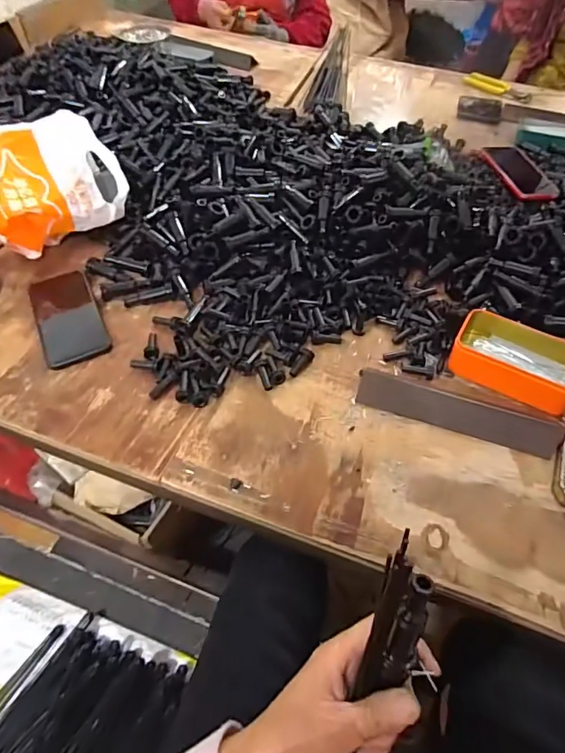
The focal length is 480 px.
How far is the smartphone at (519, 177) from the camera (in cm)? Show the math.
Edges: (493, 146), (544, 202)
True span across the line of sight ≈ 13.0 cm
Span in the image = √((544 − 493)² + (202 − 146)²) = 76 px
Depth = focal length × true span ÷ span in the image = 480 × 13.0 ÷ 76 = 82.1 cm
